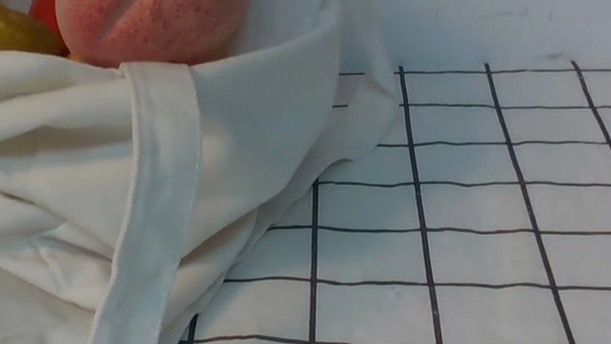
The depth at the spot at (319, 26) is 42.5 centimetres.
The distance from the camera to the spot at (263, 1) is 42.2 centimetres.
The photo places the spot at (411, 117) at a depth of 53.9 centimetres.
Weighing the spot at (527, 175) against the spot at (521, 326) for camera distance, the nearer is the spot at (521, 326).
The range from the camera to the spot at (179, 25) is 37.1 centimetres.
The camera's distance to the spot at (477, 196) comes out to 47.3 centimetres.
